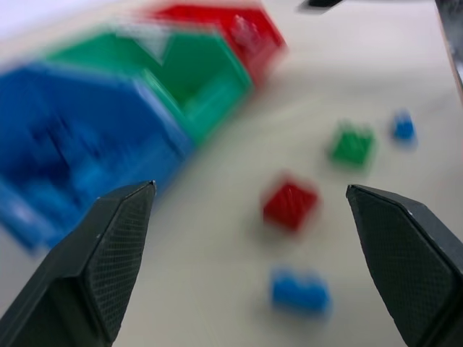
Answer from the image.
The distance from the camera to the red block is twenty centimetres.
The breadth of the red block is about three centimetres.
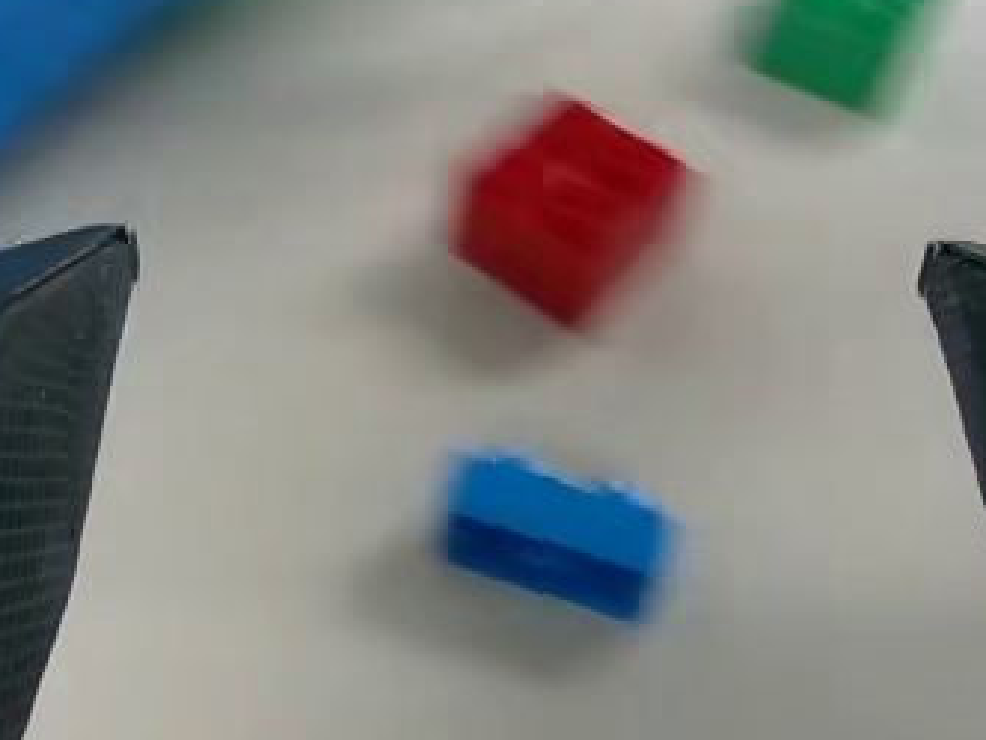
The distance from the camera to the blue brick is sixteen centimetres.
